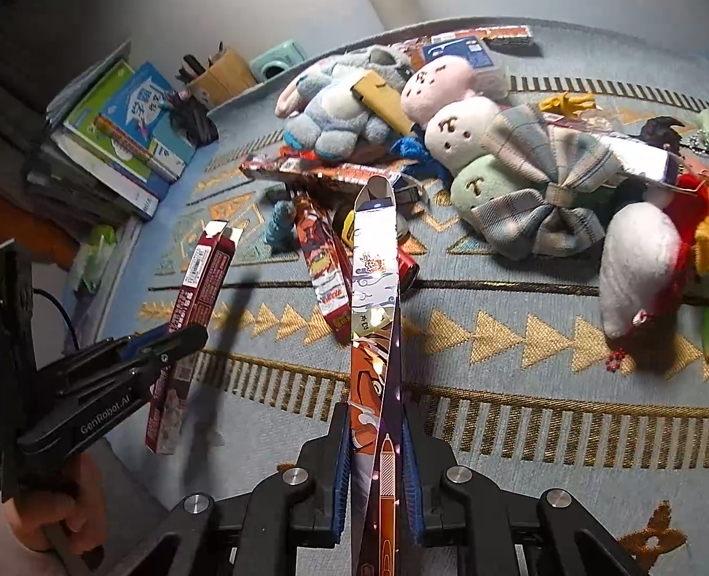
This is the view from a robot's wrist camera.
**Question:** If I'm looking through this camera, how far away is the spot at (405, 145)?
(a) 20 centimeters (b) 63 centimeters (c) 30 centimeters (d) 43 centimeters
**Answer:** a

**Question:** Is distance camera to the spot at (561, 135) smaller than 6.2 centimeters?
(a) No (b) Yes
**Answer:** a

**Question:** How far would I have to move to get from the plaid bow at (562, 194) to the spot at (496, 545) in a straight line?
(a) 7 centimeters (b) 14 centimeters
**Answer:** b

